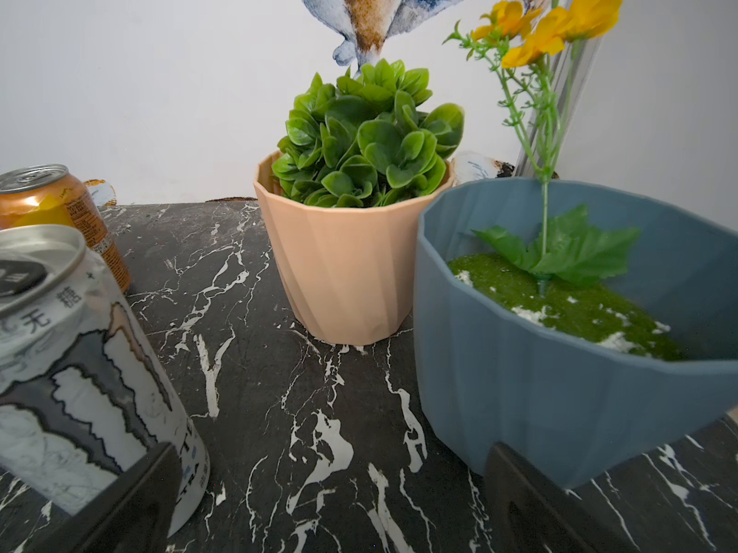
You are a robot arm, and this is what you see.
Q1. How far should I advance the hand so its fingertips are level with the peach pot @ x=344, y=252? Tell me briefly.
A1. 4.2 in in the pointing direction.

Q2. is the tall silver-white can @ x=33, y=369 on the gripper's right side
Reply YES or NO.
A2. NO

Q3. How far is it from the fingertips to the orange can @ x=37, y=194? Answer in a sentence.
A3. That's about 11.4 in.

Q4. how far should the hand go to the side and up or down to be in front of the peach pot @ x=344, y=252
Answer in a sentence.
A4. 0.2 in right and 0.8 in up should do it.

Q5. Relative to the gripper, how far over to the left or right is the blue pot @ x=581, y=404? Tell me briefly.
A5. 3.2 in right, approximately.

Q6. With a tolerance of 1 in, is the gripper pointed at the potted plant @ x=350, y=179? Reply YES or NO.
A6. NO

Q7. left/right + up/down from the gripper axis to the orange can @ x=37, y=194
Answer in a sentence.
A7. The sideways and vertical offset from the gripper's axis to the orange can @ x=37, y=194 is 9.0 in left and 1.5 in up.

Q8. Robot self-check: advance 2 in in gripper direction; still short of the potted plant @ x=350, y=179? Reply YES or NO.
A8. YES

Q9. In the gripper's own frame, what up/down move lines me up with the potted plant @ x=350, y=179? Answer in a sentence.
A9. For the arm to point straight at the potted plant @ x=350, y=179, its up/down shift in the end effector's frame is 2.2 in up.

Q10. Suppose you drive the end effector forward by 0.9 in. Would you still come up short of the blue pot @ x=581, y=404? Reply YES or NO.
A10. NO

